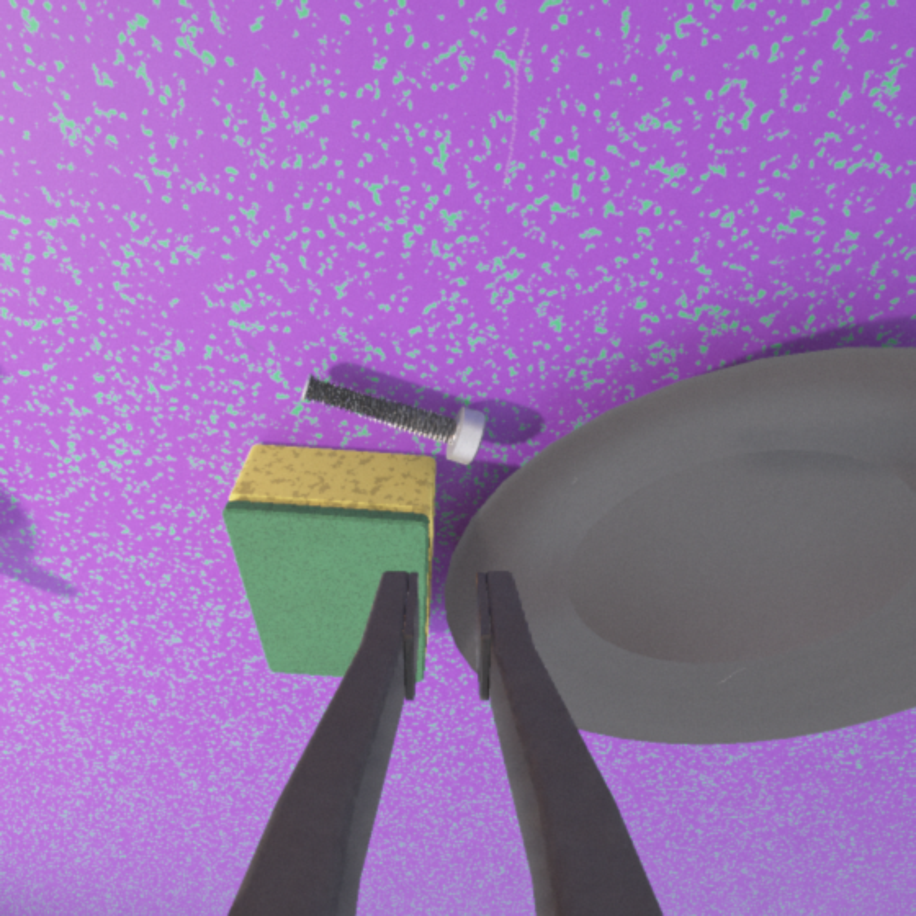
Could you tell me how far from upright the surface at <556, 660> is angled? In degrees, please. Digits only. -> 69
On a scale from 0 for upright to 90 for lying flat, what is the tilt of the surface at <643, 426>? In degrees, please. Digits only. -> 68
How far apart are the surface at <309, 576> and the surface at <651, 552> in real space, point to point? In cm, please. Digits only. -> 14
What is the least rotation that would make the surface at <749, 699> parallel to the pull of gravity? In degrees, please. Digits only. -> 68
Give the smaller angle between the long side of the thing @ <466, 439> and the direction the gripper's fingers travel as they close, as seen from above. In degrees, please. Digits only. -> 19
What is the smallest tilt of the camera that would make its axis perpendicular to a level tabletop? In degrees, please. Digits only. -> 42
